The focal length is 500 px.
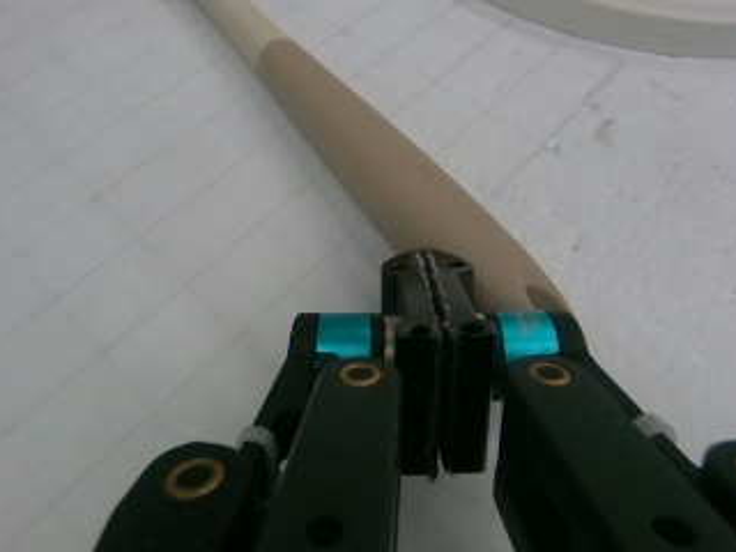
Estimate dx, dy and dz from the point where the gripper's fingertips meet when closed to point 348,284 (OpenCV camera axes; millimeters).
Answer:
(-14, -4, 6)

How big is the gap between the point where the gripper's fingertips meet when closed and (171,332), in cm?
5.4

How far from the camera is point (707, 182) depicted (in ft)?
0.437

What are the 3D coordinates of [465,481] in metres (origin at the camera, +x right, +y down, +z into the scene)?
(0.018, 0.038, 0.093)

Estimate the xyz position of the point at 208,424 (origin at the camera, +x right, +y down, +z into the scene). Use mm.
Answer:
(-33, 30, 102)

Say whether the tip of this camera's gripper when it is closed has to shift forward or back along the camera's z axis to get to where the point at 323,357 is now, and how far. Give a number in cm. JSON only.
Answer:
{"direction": "back", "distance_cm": 3.5}

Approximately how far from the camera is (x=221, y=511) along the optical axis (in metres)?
0.049

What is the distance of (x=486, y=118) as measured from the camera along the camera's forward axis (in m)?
0.145

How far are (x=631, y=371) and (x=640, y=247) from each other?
0.110 ft

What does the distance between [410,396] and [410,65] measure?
0.119 m

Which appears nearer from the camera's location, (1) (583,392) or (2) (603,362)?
(1) (583,392)

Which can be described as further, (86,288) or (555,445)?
(86,288)

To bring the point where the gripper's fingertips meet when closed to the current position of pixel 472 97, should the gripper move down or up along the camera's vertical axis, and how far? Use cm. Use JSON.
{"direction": "up", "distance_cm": 6.0}

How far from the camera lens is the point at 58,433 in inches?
3.99

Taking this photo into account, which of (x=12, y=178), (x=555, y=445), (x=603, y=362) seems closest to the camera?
(x=555, y=445)

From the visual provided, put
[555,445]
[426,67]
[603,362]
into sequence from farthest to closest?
[426,67] → [603,362] → [555,445]

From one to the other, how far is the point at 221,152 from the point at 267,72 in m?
0.030

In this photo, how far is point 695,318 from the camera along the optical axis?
11.3 centimetres

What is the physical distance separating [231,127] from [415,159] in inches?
2.45

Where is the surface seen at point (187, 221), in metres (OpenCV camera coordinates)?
(-0.046, -0.014, 0.127)

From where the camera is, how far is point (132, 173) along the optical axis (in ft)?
0.445

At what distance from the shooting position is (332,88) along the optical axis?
13.8 cm

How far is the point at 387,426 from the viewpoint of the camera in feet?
0.186

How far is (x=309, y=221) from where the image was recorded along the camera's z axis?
0.127m
